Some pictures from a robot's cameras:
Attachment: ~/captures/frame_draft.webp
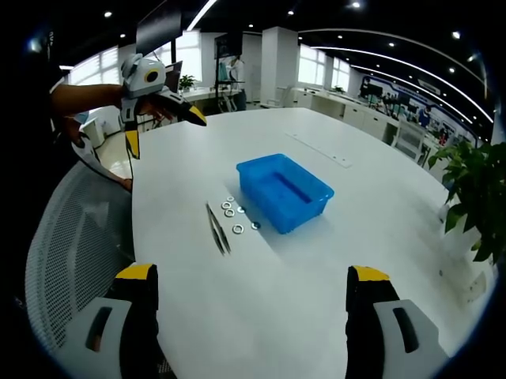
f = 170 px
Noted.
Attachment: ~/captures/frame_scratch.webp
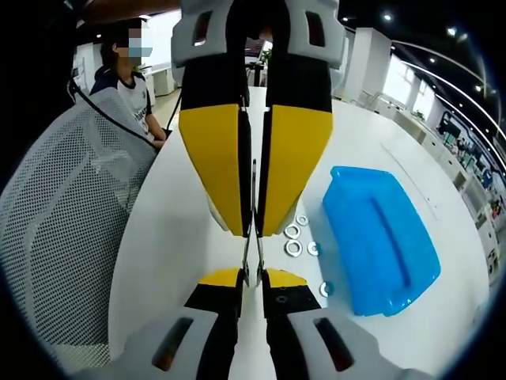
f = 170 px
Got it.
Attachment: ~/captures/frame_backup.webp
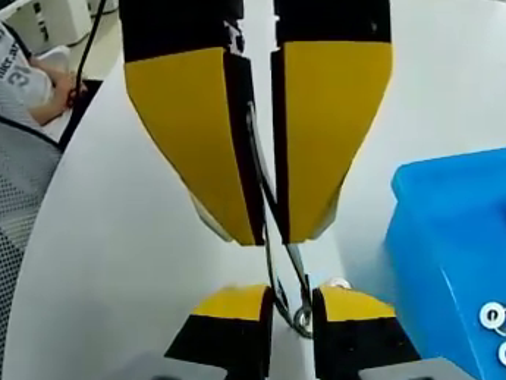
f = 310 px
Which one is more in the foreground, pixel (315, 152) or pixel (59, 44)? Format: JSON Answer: {"estimate": "pixel (315, 152)"}
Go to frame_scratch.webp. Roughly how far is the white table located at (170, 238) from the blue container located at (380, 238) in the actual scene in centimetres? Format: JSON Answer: {"estimate_cm": 25.5}
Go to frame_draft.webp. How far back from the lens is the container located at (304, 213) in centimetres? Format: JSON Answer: {"estimate_cm": 25.7}
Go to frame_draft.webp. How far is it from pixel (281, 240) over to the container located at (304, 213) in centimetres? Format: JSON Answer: {"estimate_cm": 5.9}
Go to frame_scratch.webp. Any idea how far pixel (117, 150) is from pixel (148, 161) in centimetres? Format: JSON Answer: {"estimate_cm": 6.7}
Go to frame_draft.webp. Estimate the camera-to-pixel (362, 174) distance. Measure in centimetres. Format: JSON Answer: {"estimate_cm": 43.9}
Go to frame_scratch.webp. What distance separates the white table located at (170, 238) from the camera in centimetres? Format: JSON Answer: {"estimate_cm": 15.6}
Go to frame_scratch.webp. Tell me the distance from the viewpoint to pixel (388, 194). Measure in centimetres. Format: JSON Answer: {"estimate_cm": 18.9}
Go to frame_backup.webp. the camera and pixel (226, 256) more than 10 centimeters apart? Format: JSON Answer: {"estimate": true}
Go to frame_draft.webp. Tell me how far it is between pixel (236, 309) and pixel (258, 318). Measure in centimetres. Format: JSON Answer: {"estimate_cm": 3.0}
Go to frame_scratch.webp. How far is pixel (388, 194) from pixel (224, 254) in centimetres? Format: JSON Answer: {"estimate_cm": 23.7}
